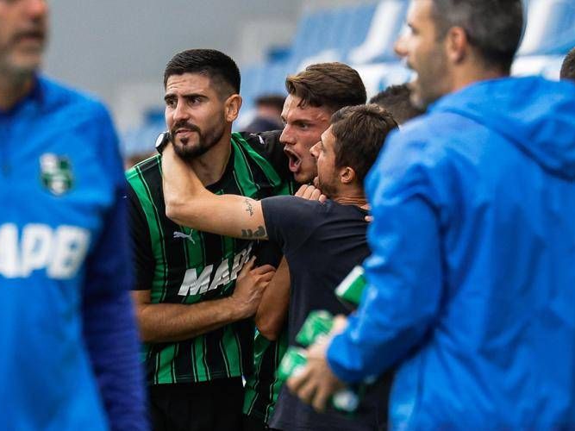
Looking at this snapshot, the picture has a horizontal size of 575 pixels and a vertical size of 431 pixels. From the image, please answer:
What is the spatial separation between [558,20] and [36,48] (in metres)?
15.9

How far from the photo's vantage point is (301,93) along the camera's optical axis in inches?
372

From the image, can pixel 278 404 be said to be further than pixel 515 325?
Yes

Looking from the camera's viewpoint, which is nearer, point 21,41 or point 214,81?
point 21,41

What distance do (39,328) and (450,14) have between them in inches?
53.8

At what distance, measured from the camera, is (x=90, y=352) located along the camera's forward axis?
5461mm

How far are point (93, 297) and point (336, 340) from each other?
23.3 inches

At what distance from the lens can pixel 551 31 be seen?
20.4 m

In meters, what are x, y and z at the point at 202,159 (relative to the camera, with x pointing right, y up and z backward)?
(-0.31, 0.20, -9.18)

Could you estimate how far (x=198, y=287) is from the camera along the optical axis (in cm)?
901

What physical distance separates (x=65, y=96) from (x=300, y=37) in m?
28.0

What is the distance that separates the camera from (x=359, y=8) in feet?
102

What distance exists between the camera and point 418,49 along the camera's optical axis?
5828 mm

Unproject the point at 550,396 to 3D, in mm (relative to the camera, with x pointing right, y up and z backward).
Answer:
(571, -392, -5539)

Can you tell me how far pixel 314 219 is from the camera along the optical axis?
781 centimetres

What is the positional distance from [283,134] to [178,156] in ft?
1.67

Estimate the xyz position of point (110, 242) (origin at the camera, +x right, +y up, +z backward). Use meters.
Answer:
(-0.38, -0.06, -5.43)

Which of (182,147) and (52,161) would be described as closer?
(52,161)

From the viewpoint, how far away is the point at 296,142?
9297mm

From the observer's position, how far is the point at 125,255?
5.51 metres

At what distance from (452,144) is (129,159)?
21155mm
